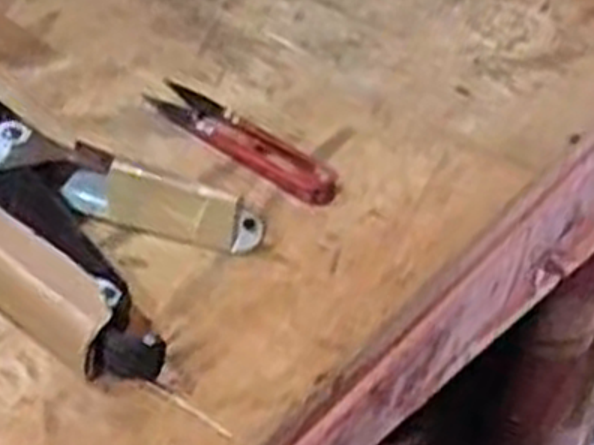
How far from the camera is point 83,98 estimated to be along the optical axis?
499 mm

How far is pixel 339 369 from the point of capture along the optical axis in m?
0.39

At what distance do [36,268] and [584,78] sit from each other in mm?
304

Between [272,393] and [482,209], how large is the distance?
140 mm

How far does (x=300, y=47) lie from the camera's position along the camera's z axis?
55.8cm

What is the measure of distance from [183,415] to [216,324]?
0.142ft

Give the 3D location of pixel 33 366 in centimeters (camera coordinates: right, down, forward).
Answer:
(-8.6, 4.7, 36.8)

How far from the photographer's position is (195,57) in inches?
21.05

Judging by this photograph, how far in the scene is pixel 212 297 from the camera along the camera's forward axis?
407 millimetres

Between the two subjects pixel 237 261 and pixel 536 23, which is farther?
pixel 536 23

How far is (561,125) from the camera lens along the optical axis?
1.725ft

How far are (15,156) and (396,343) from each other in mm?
155

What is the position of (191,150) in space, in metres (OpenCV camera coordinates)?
(-0.044, -0.030, 0.473)

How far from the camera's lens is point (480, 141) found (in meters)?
0.51

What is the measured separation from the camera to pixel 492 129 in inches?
20.34

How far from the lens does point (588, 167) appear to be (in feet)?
1.78

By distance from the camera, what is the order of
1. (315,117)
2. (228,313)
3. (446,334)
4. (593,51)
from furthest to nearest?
(593,51) → (315,117) → (446,334) → (228,313)

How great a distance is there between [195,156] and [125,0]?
0.13 meters

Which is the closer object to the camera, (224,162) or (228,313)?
(228,313)

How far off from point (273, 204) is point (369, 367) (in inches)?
3.20

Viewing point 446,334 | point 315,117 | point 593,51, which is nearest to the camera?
point 446,334

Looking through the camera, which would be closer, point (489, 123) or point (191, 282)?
point (191, 282)

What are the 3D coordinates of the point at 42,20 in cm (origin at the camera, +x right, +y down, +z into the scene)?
(-12.2, -9.7, 54.6)
